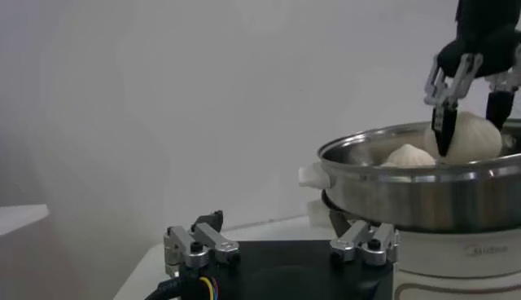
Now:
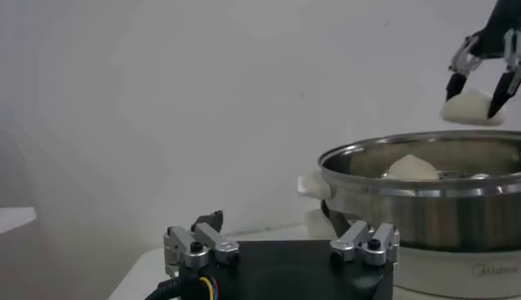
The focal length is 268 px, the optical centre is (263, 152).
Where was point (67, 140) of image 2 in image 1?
[72, 139]
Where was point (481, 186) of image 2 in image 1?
[473, 170]
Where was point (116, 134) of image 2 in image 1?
[119, 132]
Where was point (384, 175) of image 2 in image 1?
[382, 164]
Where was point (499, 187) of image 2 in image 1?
[490, 171]
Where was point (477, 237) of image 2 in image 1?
[470, 219]
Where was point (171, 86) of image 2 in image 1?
[172, 83]
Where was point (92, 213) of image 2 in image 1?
[98, 210]
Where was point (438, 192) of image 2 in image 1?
[433, 178]
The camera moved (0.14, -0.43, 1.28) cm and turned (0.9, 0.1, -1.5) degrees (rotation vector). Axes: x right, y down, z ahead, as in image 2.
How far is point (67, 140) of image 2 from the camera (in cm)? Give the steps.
Match in image 1: (72, 139)
Lens distortion: small
Without the rotation = (72, 139) rotated by (-0.9, -0.1, 1.5) degrees = (72, 138)
Shift in x = 72 − 67 = 5 px, too small to triangulate
Depth ≈ 65.2 cm
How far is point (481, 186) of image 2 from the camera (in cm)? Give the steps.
Match in image 1: (473, 170)
Lens distortion: small
Without the rotation = (473, 170) rotated by (-0.9, -0.1, 1.5) degrees = (472, 180)
Shift in x = 472 − 481 = -9 px, too small to triangulate
Depth ≈ 24.1 cm
